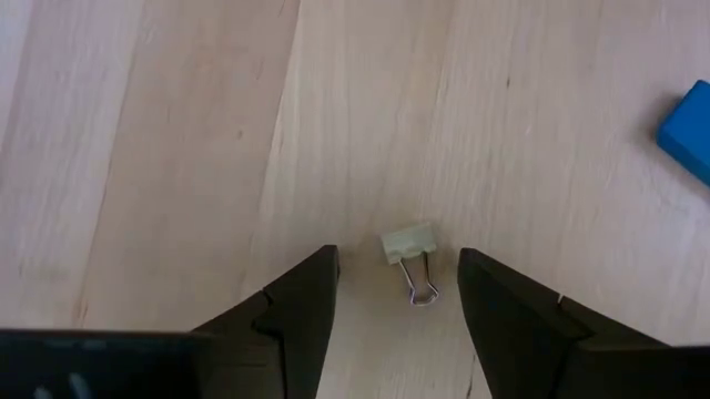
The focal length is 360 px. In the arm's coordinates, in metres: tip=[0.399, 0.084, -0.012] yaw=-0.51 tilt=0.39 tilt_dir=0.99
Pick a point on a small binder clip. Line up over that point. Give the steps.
Small binder clip: pixel (407, 244)
Going straight down, the gripper lands at: (391, 265)
Gap right in the picture ≈ 0.004 m
Gap up in the picture ≈ 0.007 m
Picture right, in the arm's axes = (cos(yaw), sin(yaw)) = (cos(-0.51), sin(-0.51)) = (0.873, -0.488)
Picture up, in the arm's axes = (-sin(yaw), cos(yaw)) = (0.488, 0.873)
Move = gap right × picture right + gap up × picture up = 0.004 × (0.873, -0.488) + 0.007 × (0.488, 0.873) = (0.007, 0.004) m
New position = tip + move = (0.399, 0.084) + (0.007, 0.004) = (0.406, 0.088) m
Length of the move = √(0.007² + 0.004²) = 0.008 m
Lined up already (within 0.02 m)? 0.008 < 0.02, so yes
